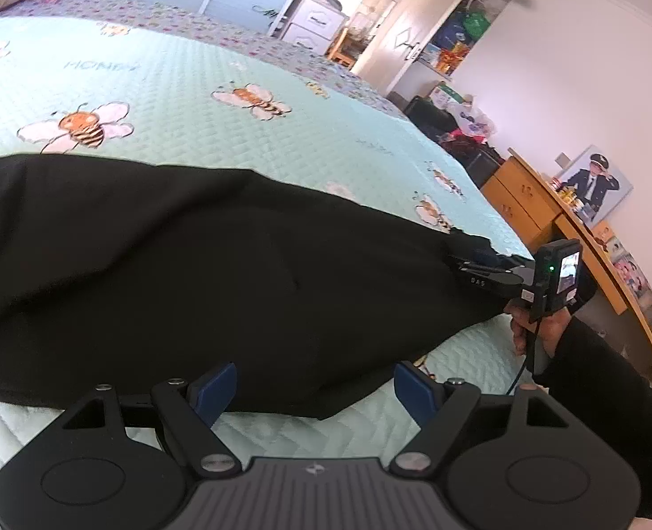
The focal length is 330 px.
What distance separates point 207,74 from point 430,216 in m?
0.489

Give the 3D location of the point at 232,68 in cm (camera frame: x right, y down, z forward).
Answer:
(-19.9, -43.4, 61.6)

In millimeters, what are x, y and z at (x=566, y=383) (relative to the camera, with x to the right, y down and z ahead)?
(308, 144, 319)

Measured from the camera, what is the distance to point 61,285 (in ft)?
0.456

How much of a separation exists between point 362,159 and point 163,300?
483mm

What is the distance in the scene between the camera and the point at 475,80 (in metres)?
2.102

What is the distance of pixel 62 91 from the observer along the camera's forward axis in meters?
0.275

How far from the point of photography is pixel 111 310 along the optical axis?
0.157 meters

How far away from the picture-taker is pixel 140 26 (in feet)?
2.037

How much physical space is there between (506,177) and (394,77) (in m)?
1.514

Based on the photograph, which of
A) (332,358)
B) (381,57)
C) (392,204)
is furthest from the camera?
(381,57)

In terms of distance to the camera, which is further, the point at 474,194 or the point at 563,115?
the point at 563,115

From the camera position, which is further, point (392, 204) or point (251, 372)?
point (392, 204)

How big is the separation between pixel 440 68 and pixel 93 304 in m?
3.049

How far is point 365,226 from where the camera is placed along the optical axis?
1.220 feet

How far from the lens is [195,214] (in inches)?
9.55

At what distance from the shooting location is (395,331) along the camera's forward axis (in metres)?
0.277
